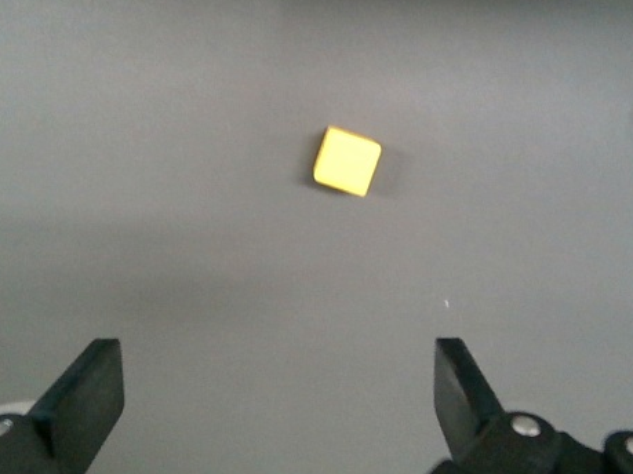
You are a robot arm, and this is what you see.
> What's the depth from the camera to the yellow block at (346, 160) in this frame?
Roughly 49.3cm.
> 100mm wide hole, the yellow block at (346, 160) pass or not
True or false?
true
